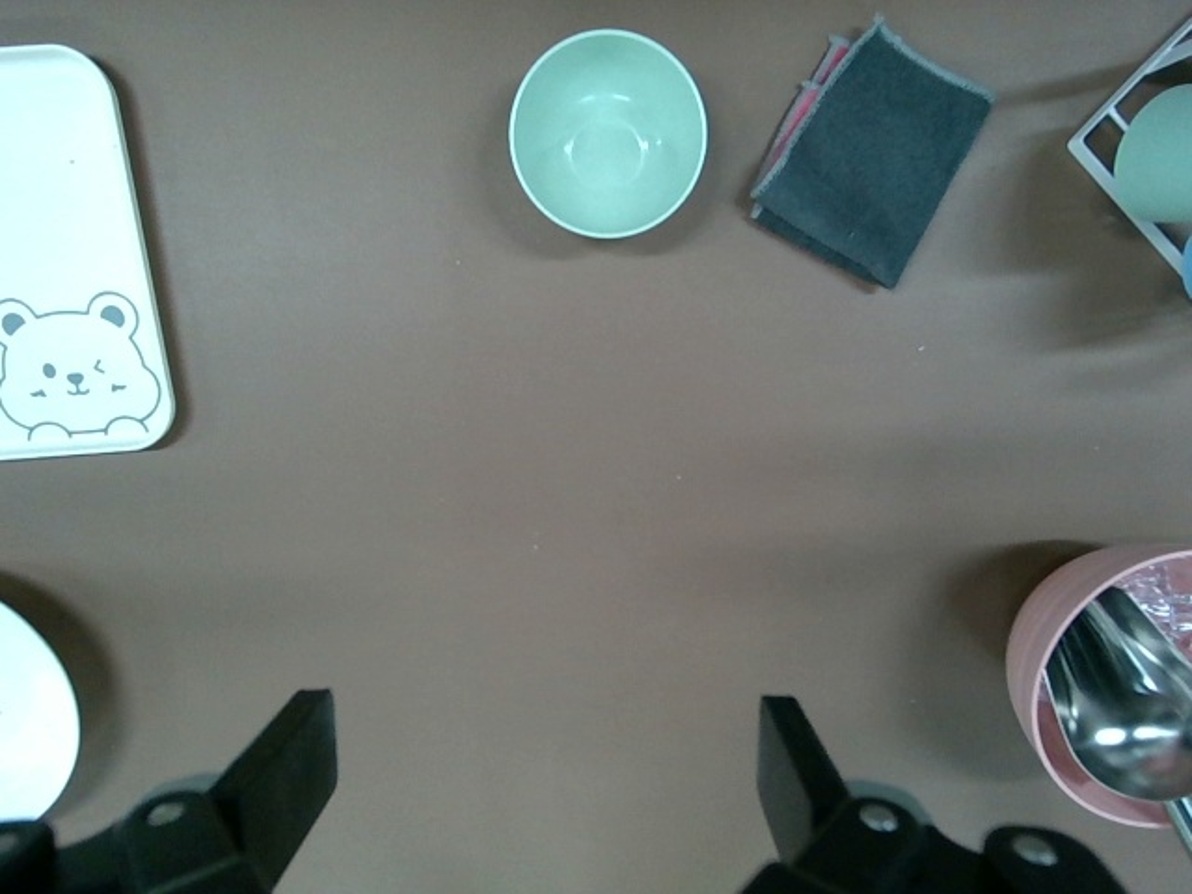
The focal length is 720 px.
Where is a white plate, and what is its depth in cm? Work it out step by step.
Pixel: (84, 377)
Edges: (86, 58), (86, 451)
Size in pixels = 451 - 58 = 393 px
Actual size ≈ 26.5 cm
Depth = focal length * actual size / size in pixels = 720 * 26.5 / 393 = 48.5 cm
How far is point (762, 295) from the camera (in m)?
0.508
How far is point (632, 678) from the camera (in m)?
0.563
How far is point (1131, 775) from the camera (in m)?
0.505
